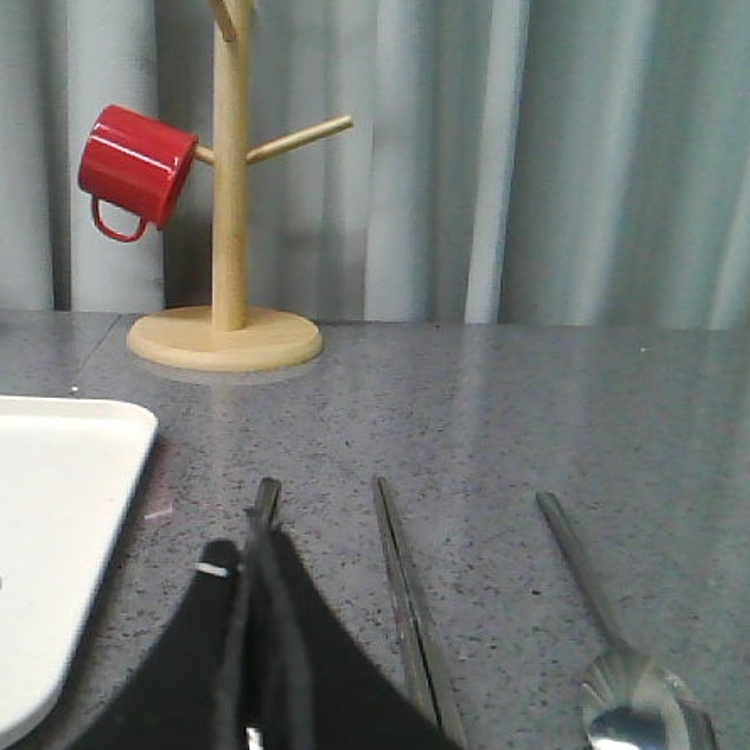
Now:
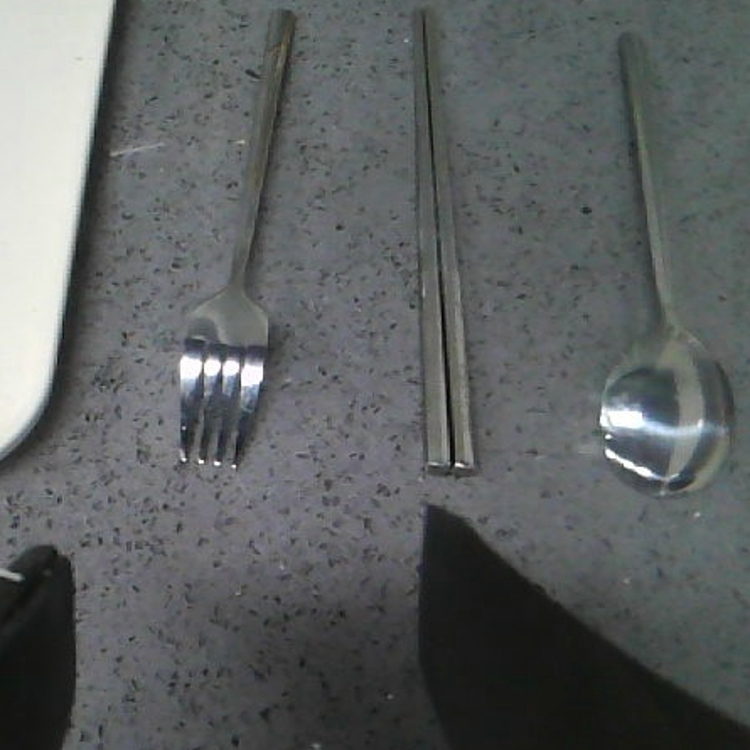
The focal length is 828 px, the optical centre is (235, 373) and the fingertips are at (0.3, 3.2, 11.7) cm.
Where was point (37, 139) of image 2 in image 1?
[71, 544]
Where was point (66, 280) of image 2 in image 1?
[81, 627]
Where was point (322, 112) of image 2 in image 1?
[304, 532]
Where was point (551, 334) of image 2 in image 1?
[526, 674]
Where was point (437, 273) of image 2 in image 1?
[413, 622]
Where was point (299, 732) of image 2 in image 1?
out of view
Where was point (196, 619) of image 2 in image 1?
out of view
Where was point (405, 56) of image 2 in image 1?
[368, 503]
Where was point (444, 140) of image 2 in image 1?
[406, 548]
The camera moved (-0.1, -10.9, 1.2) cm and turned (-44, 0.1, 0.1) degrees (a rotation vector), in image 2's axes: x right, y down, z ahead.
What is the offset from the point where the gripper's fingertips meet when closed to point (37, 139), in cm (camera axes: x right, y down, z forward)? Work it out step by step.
In image 1: (71, 544)
Lens distortion: small
Corrected for the turn = (71, 544) rotated by (44, -0.1, -0.1) degrees = (43, -151)
Shift in y = -151 - 139 = -290 px
Pixels from centre = -151 - 373 = -524 px
Depth = (focal length * move down - pixels from centre * move ahead) / shift = (828 * (-10.9) - (-524) * 1.2) / (-290) = (-9025.2 - (-628.8)) / (-290) = -8396.4 / (-290) = 29.0 cm
Right of the camera = (x - centre x) * depth / focal length = (37 - 235) * 29.0 / 828 = -6.9 cm
Down from the camera = (y - centre y) * depth / focal length = (139 - 373) * 29.0 / 828 = -8.2 cm
Offset = (right, down, depth) - fingertips = (-6.9, -8.2, 29.0) - (0.3, 3.2, 11.7) = (-7.2, -11.4, 17.3) cm
Would the fingertips close on that exact spot? no
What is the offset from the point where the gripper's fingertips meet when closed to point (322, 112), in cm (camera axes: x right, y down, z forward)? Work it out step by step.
In image 1: (304, 532)
Lens distortion: small
Corrected for the turn = (304, 532) rotated by (44, -0.1, -0.1) degrees = (314, -168)
Shift in y = -168 - 112 = -280 px
Pixels from centre = -168 - 373 = -541 px
Depth = (focal length * move down - pixels from centre * move ahead) / shift = (828 * (-10.9) - (-541) * 1.2) / (-280) = (-9025.2 - (-649.2)) / (-280) = -8376 / (-280) = 29.9 cm
Right of the camera = (x - centre x) * depth / focal length = (322 - 235) * 29.9 / 828 = 3.1 cm
Down from the camera = (y - centre y) * depth / focal length = (112 - 373) * 29.9 / 828 = -9.4 cm
Offset = (right, down, depth) - fingertips = (3.1, -9.4, 29.9) - (0.3, 3.2, 11.7) = (2.8, -12.6, 18.2) cm
Would the fingertips close on that exact spot? no
